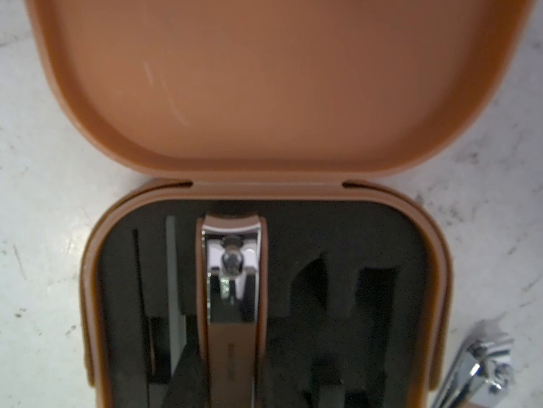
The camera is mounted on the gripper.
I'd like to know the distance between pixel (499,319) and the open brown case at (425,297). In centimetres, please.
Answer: ~4.9cm
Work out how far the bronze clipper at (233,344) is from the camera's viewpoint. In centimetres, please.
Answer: 8.2cm.
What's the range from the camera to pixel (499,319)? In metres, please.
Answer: It's about 0.127m away.
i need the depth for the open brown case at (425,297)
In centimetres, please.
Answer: It's about 10.0cm away.
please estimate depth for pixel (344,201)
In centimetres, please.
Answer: 9.0cm.
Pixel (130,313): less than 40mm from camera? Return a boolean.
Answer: False
